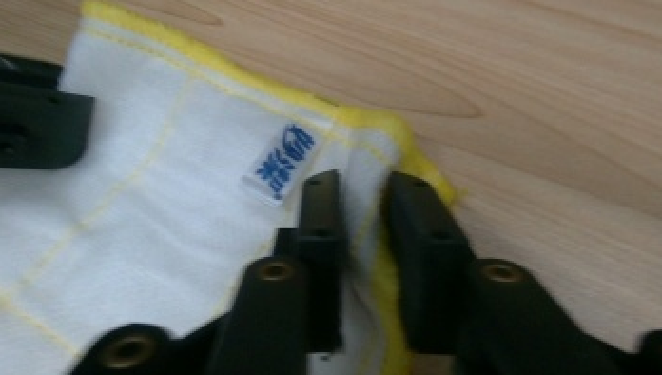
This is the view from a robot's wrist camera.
Which of the point at (x=371, y=50) or the small blue-printed label near (x=288, y=160) is the shorter distance from the camera?
=> The small blue-printed label near (x=288, y=160) is in front.
Checking: how far is the towel near (x=111, y=227) from my camera right now? Roughly is fine.
=> The camera is 0.10m from the towel near (x=111, y=227).
Can you estimate how far the towel near (x=111, y=227) is from the point at (x=316, y=151)? Roughly is fine.
=> My estimate is 0.06m.
What's the depth of the point at (x=468, y=172) in this frame? Roughly is fine.
=> Its depth is about 0.12m.
Let me know the depth of the point at (x=233, y=240). Roughly is fine.
=> About 0.10m.
